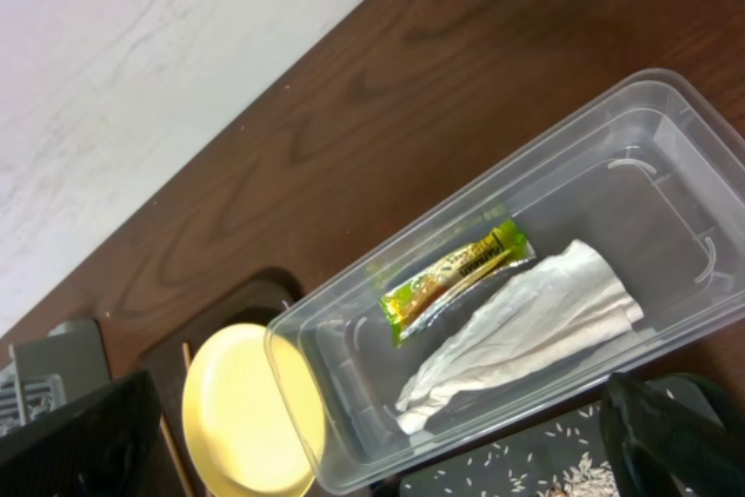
Operator: Along the approach axis only, how far from the fingertips to the yellow plate seen at 242,439?
Robot: 27.2 centimetres.
Operator: From the jaws, how far left or right is the yellow plate seen at 242,439?
Robot: Left: 14.2 centimetres.
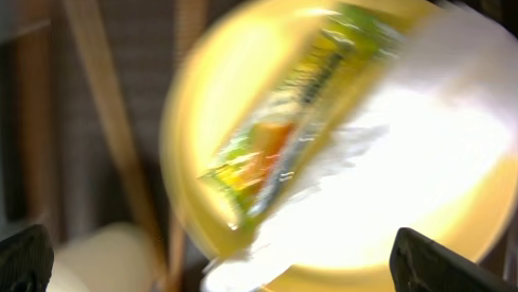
Operator: Along the approach axis only, how far from the fingertips to the yellow plate seen at 237,57?
Robot: 13.8 centimetres.
Operator: From the jaws, how far left or right is the yellow plate seen at 237,57?
Robot: Right: 1.2 centimetres.
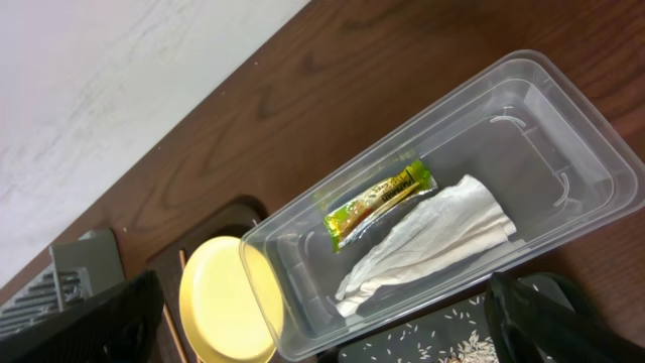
Operator: Along the approach axis only, how far from the fingertips to the yellow plate seen at 223,322?
Robot: 27.2 centimetres.
Operator: From the jaws, how far left or right is the yellow plate seen at 223,322?
Robot: Left: 14.2 centimetres.
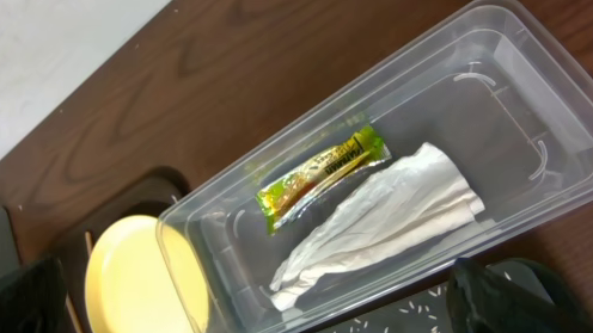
Operator: Along the approach axis only, how far from the fingertips to the yellow plate seen at 136,315?
Robot: 27.2 centimetres.
Operator: From the jaws, how far left or right is the yellow plate seen at 136,315?
Robot: Left: 14.2 centimetres.
